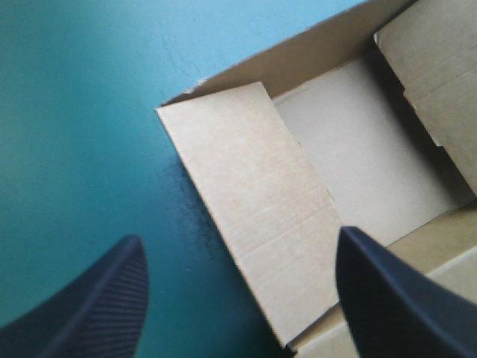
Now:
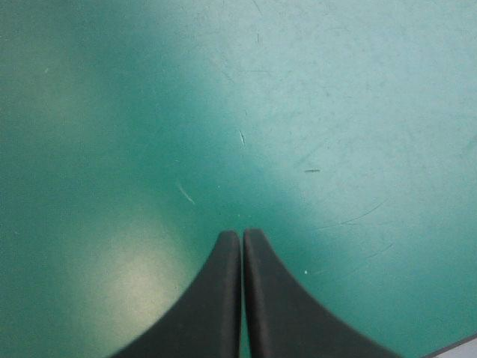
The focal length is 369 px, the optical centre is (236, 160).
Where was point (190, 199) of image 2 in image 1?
out of view
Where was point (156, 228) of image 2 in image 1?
out of view
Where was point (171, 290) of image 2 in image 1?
out of view
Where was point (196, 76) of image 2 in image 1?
out of view
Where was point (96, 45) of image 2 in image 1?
out of view
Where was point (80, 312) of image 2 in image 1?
out of view
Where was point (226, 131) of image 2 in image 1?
out of view
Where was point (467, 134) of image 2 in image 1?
out of view
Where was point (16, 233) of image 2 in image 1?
out of view
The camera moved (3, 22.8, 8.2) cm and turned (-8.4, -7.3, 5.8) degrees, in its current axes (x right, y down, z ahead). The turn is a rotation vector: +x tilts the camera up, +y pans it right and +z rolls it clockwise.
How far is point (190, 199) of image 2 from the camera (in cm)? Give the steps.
Match in image 1: out of view, so can't triangulate
Depth ~ 25.2 cm
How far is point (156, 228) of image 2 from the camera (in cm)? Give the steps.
Match in image 1: out of view, so can't triangulate
Depth ~ 25.3 cm
